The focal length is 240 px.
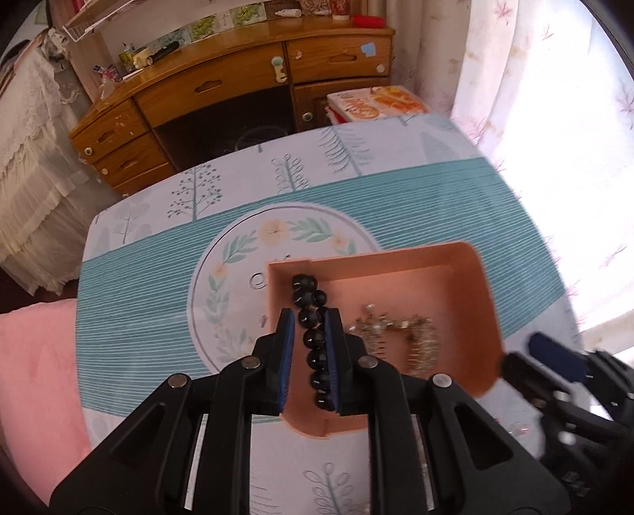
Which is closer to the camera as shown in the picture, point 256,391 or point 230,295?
point 256,391

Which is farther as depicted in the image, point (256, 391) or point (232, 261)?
point (232, 261)

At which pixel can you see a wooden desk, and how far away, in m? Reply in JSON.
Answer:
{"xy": [238, 79], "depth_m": 0.641}

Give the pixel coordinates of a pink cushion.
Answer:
[36, 376]

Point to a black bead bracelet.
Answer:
[311,317]

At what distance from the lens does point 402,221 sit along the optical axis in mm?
274

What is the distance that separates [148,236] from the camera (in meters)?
0.306

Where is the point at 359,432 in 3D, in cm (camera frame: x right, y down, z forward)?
(4.5, 16.9, 17.7)

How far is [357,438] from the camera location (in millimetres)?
174

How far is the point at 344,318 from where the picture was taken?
0.228m

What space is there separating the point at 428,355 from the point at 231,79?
0.879 metres

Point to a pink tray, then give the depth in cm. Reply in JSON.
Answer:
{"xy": [482, 287], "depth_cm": 18.2}

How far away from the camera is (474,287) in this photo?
19.5cm

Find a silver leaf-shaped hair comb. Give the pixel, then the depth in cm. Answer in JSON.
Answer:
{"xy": [420, 341], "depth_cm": 19.4}

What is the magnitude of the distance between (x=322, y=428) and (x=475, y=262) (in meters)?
0.201

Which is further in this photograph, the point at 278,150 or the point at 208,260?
the point at 278,150

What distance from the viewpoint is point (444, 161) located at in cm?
31.5

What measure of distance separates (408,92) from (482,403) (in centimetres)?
80.7

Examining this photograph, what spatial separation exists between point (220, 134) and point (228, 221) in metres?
0.717

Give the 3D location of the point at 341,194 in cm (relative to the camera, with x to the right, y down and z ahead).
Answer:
(3.9, -7.0, 30.0)

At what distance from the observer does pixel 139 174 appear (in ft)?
2.818

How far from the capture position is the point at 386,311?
227mm
